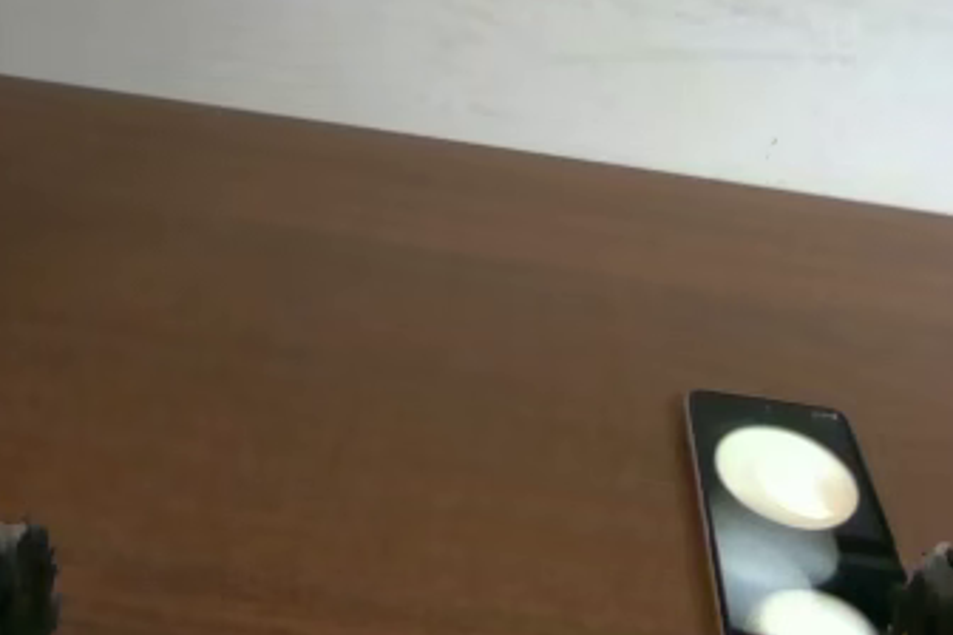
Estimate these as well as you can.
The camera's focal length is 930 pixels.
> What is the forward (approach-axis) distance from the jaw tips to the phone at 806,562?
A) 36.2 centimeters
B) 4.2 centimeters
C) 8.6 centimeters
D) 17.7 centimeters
D)
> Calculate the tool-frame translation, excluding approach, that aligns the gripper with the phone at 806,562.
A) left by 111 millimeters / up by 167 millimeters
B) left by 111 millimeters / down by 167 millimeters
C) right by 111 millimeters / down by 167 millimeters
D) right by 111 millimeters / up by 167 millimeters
C)
